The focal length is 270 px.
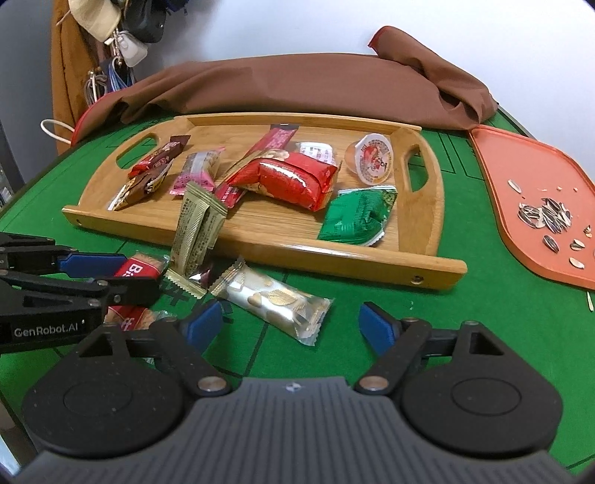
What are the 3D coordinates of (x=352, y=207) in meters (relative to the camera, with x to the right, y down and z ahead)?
(0.040, -0.021, 0.189)

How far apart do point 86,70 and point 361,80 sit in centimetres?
97.0

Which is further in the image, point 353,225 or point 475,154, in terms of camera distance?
point 475,154

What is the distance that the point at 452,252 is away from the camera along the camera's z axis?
0.198 meters

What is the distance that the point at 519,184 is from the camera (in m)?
0.263

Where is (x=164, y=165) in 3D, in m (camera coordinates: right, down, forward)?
(-0.136, -0.074, 0.261)

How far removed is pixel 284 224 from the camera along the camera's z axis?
0.215 m

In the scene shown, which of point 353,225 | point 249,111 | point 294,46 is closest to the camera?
point 353,225

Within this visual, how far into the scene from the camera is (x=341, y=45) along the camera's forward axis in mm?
758

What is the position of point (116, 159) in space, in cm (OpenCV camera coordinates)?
(-22.1, -9.7, 28.5)

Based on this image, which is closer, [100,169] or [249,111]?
[100,169]

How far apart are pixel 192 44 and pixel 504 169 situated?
114.2 cm

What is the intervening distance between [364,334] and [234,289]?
3.31 inches

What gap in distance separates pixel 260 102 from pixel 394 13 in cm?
63.9

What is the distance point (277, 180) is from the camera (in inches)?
8.32

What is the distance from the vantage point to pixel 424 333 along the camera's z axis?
0.081m

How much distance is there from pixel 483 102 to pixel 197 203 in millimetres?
498

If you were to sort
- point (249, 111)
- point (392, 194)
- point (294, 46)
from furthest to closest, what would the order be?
1. point (294, 46)
2. point (249, 111)
3. point (392, 194)

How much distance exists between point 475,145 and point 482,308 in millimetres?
284

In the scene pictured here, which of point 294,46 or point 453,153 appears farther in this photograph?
point 294,46

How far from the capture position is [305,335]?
148 millimetres

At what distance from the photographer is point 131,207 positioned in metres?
0.245

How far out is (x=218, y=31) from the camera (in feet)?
2.677
